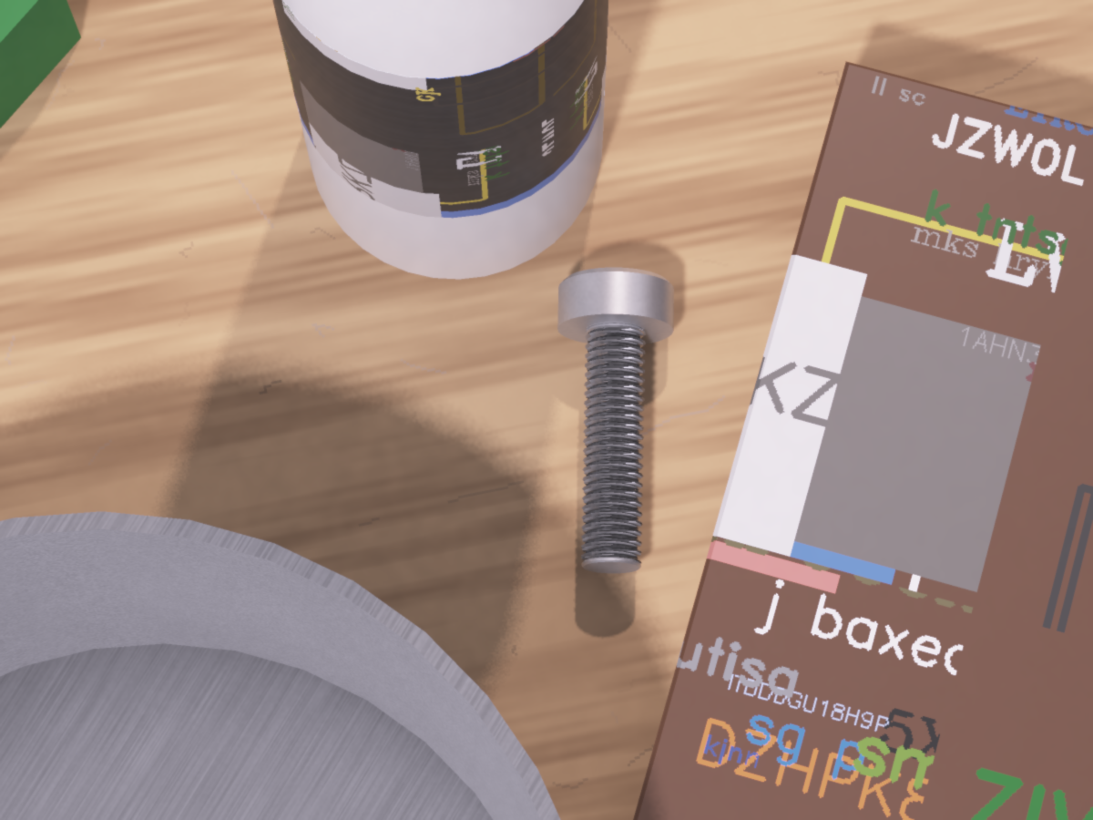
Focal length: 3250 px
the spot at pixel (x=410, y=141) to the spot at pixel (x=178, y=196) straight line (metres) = 0.098
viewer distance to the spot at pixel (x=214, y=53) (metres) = 0.667
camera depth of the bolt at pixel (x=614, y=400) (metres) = 0.631
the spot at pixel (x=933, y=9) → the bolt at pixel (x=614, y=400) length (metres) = 0.111
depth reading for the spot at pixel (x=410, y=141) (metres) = 0.575
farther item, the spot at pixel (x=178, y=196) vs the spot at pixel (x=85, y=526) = spot at pixel (x=178, y=196)
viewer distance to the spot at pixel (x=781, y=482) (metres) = 0.604
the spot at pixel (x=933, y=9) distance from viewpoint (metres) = 0.669
